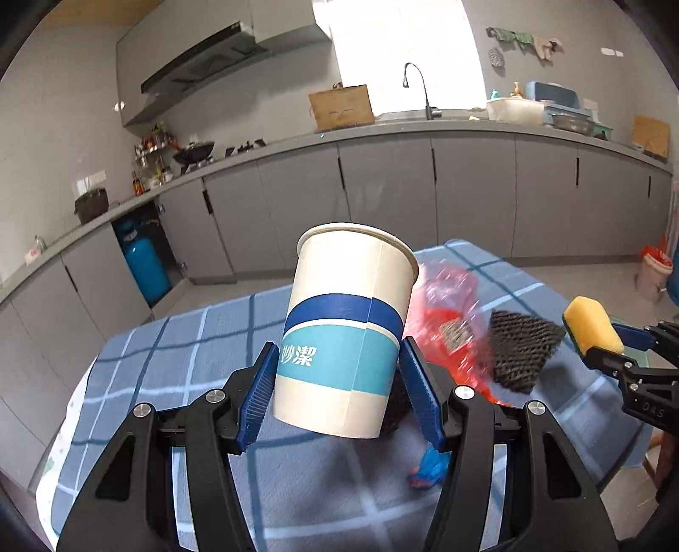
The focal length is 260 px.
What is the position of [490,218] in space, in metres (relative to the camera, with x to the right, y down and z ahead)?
(0.761, -0.296, 1.111)

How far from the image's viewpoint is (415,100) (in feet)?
4.318

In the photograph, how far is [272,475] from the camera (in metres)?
0.202

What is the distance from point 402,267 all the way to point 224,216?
5.005ft

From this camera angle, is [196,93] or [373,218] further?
[196,93]

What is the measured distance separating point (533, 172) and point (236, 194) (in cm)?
155.7

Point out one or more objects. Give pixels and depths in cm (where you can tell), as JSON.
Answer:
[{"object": "red liner", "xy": [655, 253]}, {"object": "black foam net", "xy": [522, 348]}, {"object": "white paper cup", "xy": [348, 336], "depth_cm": 9.5}, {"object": "blue gas cylinder", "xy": [144, 263], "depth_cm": 144.2}, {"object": "sponge", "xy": [592, 325]}]

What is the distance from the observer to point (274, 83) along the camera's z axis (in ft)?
4.678

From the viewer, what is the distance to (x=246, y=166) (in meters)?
1.235

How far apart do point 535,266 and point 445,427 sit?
155.6 centimetres

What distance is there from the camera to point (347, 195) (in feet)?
4.003

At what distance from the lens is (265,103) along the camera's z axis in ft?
4.971

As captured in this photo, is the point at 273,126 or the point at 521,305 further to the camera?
the point at 273,126

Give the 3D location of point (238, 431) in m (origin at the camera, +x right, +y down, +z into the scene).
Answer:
(-0.028, 0.043, 0.062)

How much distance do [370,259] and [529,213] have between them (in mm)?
1374

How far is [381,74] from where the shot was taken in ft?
4.231

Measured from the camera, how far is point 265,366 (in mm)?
95

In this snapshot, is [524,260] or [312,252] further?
[524,260]
